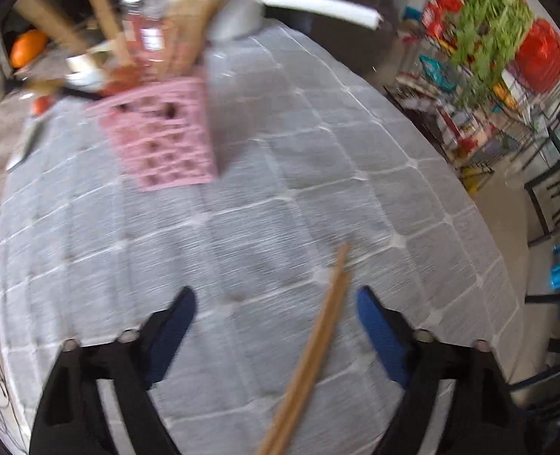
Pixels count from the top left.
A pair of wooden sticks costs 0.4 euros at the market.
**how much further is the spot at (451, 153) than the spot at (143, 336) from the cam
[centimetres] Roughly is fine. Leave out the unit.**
29

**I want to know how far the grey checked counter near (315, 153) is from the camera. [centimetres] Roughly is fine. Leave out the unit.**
21

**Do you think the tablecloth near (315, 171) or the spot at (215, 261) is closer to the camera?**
spot at (215, 261)

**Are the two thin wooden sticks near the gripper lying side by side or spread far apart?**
They are lying side by side.

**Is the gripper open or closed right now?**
It's open.

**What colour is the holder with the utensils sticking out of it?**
The holder is pink.

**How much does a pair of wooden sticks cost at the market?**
A pair costs 0.4 euros.

